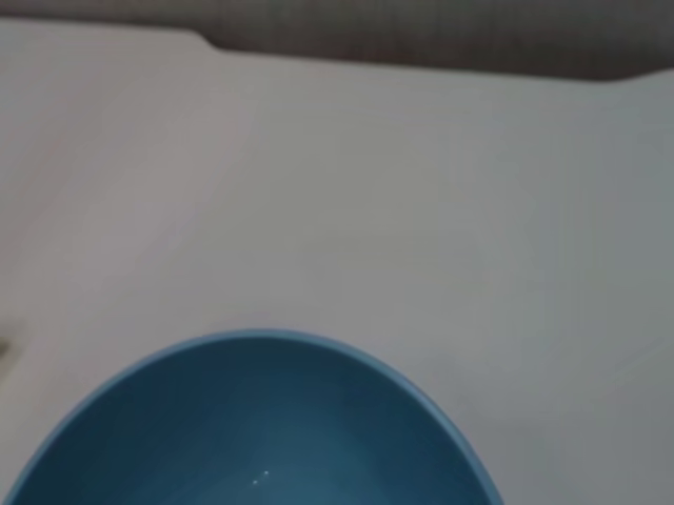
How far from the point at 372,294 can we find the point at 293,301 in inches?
1.74

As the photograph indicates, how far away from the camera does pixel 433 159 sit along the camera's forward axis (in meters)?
0.405

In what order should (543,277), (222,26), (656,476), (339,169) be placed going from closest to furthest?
(656,476), (543,277), (339,169), (222,26)

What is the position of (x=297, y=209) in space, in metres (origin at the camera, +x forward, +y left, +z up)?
(0.399, 0.029, 0.028)

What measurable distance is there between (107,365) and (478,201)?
9.00 inches

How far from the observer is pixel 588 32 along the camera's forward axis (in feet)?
1.476

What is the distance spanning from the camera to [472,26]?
478 millimetres

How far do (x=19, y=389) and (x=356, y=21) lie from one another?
0.356m

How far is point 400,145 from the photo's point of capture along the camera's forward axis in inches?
16.50

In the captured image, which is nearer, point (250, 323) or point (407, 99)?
point (250, 323)

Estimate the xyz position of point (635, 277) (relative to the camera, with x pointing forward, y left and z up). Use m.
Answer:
(0.323, -0.146, -0.012)

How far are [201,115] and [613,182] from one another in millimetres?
292

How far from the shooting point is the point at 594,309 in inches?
12.40

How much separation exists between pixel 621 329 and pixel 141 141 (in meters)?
0.349

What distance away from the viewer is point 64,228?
0.429 m

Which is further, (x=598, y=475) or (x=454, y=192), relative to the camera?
(x=454, y=192)

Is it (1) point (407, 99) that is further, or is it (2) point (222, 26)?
(2) point (222, 26)

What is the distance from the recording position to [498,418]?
0.948 feet

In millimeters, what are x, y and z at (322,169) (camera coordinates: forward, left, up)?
(418, 14, 55)

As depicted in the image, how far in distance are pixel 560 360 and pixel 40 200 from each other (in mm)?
360

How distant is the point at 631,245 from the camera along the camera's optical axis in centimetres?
33.6

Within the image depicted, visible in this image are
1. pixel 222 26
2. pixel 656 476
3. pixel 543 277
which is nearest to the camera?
pixel 656 476

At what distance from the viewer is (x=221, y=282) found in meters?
0.372
